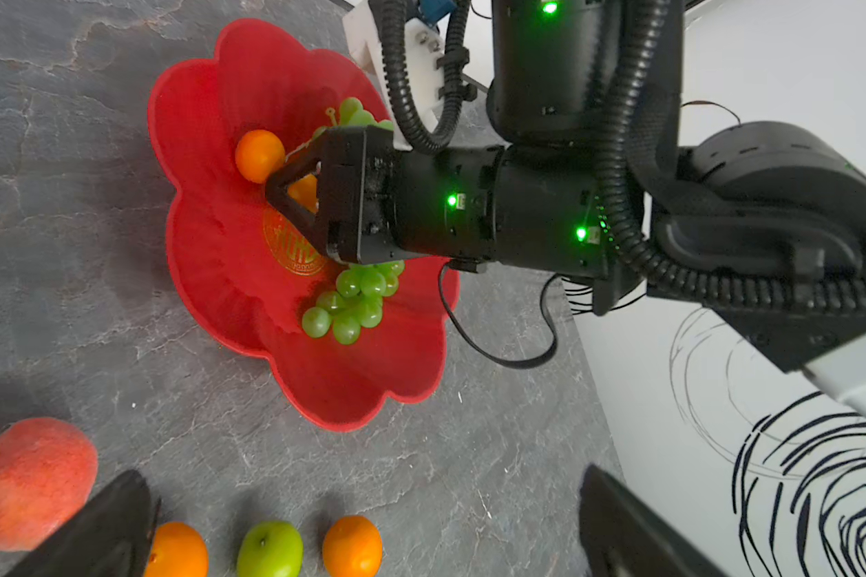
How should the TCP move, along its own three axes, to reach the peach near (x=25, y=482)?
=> left 11.5 cm, then down 5.6 cm, then forward 4.4 cm
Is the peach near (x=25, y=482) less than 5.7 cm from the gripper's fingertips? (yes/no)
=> no
